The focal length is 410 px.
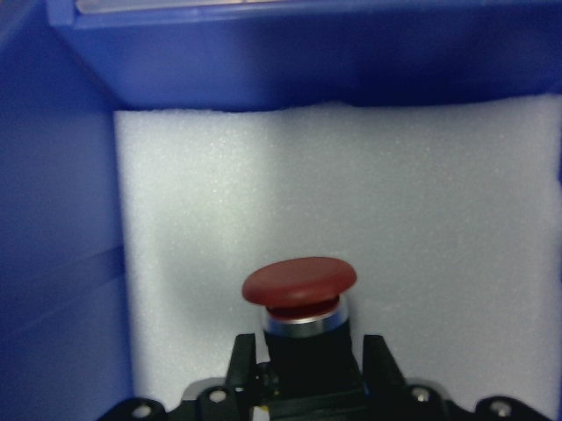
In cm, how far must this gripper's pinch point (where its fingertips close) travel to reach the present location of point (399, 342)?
3.4

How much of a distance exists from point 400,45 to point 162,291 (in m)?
0.126

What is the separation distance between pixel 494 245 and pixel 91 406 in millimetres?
160

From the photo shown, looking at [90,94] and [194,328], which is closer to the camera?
[90,94]

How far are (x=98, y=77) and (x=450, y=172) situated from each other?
5.31 inches

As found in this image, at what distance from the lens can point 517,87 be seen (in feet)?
0.502

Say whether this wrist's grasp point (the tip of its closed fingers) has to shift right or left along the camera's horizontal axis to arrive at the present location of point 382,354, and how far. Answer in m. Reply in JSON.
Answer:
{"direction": "right", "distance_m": 0.021}

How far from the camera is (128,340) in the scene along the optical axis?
16.5 cm

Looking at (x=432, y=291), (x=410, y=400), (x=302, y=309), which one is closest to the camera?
(x=410, y=400)

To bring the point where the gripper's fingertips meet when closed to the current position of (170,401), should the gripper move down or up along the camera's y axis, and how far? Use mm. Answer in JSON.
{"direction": "down", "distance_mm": 20}

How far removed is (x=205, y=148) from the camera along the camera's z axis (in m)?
0.162

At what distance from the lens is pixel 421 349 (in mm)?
161

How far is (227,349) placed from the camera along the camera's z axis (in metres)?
0.164

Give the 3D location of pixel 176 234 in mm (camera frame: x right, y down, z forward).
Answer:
(-43, 9, 162)

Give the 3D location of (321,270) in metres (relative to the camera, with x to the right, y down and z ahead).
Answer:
(0.013, 0.020, 0.141)

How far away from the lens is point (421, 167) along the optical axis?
0.159 metres

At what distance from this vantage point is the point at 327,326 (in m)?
0.131

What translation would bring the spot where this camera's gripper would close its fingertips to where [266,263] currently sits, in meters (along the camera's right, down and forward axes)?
(-0.019, -0.037, 0.003)

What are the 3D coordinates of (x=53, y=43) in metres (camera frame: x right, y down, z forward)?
(-0.070, -0.052, 0.124)

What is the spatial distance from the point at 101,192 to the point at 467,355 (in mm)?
154

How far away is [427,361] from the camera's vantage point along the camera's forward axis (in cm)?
16.2

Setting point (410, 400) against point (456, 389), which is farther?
point (456, 389)

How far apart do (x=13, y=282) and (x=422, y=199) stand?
0.139m

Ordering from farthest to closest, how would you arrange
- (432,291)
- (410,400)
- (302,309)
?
1. (432,291)
2. (302,309)
3. (410,400)

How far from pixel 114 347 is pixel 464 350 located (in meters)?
0.136

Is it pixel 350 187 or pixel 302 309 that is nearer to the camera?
pixel 302 309

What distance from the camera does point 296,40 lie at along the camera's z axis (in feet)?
0.426
